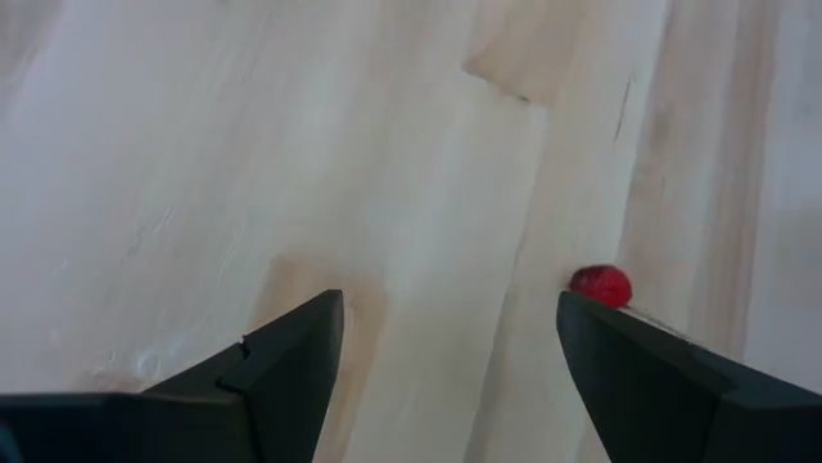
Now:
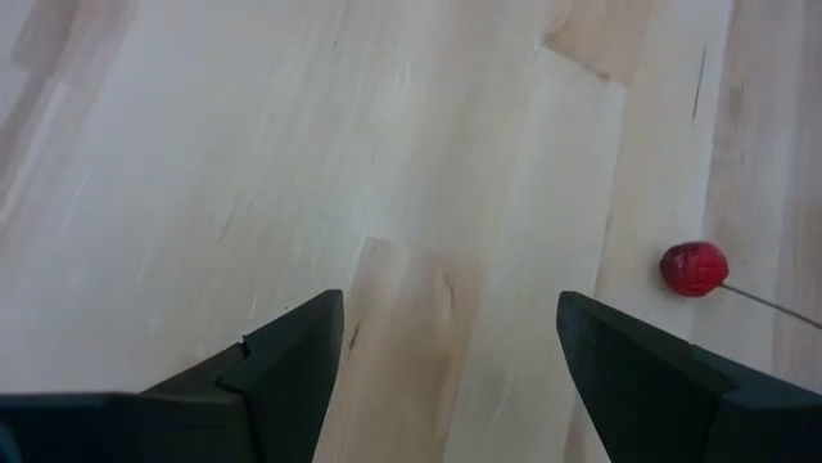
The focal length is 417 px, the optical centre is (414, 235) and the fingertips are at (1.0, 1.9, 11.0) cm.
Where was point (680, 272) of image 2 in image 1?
[585, 294]
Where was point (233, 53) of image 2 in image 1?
[147, 72]
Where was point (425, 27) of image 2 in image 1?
[344, 49]
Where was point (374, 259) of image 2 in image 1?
[282, 273]
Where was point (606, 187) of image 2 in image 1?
[521, 208]
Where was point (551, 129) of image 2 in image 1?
[467, 151]
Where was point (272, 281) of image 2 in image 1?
[179, 295]
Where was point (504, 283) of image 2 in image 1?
[411, 300]
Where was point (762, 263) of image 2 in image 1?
[674, 286]
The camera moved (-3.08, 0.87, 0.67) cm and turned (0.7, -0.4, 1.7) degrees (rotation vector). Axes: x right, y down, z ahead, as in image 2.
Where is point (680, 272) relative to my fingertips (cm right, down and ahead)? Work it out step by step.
In image 1: (585, 294)
Lens distortion: small
With the camera's turn undone = (585, 294) rotated by (-0.7, 0.4, -1.7) degrees = (590, 294)
Disparity in x = 590 - 680 = -90 px
Pixels from centre = 590 - 414 = 176 px
Depth = (focal length × move right - pixels from centre × move ahead) / disparity = (417 × (-3.08) - 176 × 0.67) / (-90) = (-1284.36 - 117.92) / (-90) = -1402.28 / (-90) = 15.6 cm
Right of the camera = (x - centre x) × depth / focal length = (680 - 414) × 15.6 / 417 = 10.0 cm
Down from the camera = (y - centre y) × depth / focal length = (272 - 235) × 15.6 / 417 = 1.4 cm
Offset = (right, down, depth) - fingertips = (10.0, 1.4, 15.6) - (1.0, 1.9, 11.0) = (9.0, -0.5, 4.6) cm
Between the fingers? no
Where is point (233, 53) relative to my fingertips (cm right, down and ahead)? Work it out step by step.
In image 1: (147, 72)
Lens distortion: small
With the camera's turn undone = (147, 72) rotated by (-0.7, 0.4, -1.7) degrees = (148, 86)
Disparity in x = 148 - 233 = -85 px
Pixels from centre = 148 - 414 = -266 px
Depth = (focal length × move right - pixels from centre × move ahead) / disparity = (417 × (-3.08) - (-266) × 0.67) / (-85) = (-1284.36 - (-178.22)) / (-85) = -1106.14 / (-85) = 13.0 cm
Right of the camera = (x - centre x) × depth / focal length = (233 - 414) × 13.0 / 417 = -5.6 cm
Down from the camera = (y - centre y) × depth / focal length = (53 - 235) × 13.0 / 417 = -5.7 cm
Offset = (right, down, depth) - fingertips = (-5.6, -5.7, 13.0) - (1.0, 1.9, 11.0) = (-6.6, -7.6, 2.0) cm
Between the fingers? no
